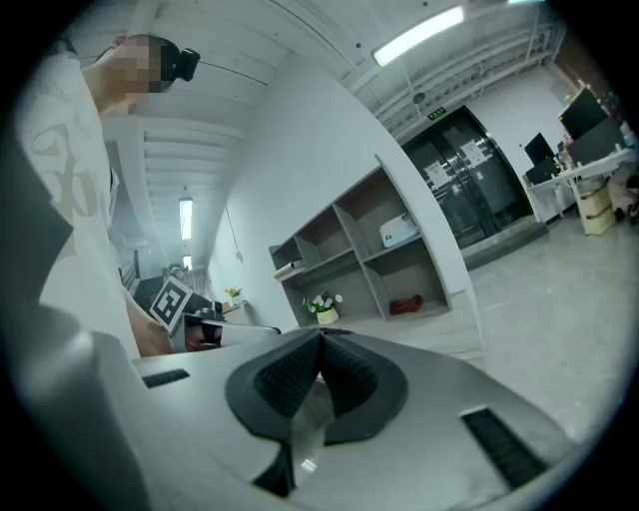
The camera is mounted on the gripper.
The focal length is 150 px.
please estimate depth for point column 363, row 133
The depth is 59.8 centimetres.

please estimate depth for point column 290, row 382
The depth is 6.7 centimetres.

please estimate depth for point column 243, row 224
The depth is 162.5 centimetres.

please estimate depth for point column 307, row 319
The depth is 100.5 centimetres.

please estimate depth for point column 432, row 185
The depth is 243.2 centimetres.

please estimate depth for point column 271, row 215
The depth is 120.7 centimetres.

